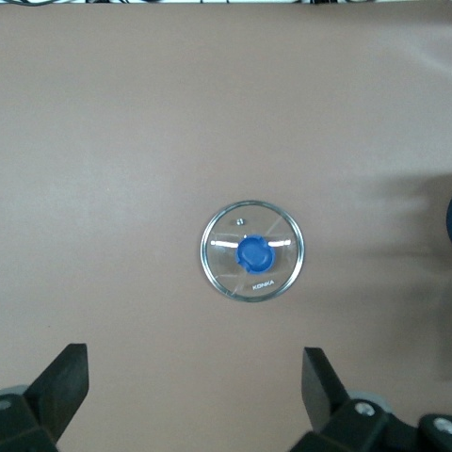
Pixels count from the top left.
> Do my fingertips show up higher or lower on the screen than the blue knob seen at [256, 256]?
The fingertips are lower in the image.
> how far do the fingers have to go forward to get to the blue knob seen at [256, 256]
0.405 metres along the approach axis.
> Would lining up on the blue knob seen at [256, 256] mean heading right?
Yes
